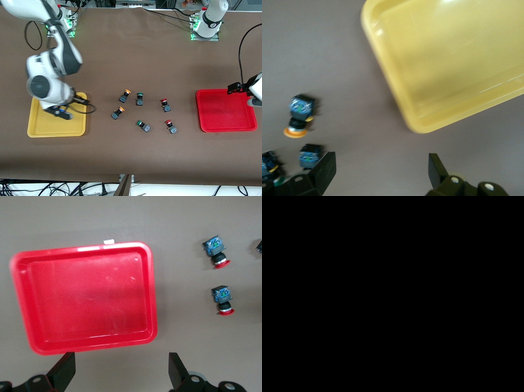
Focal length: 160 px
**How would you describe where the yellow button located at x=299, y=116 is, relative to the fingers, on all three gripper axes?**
left by 16.7 centimetres, then up by 1.0 centimetres, then forward by 13.7 centimetres

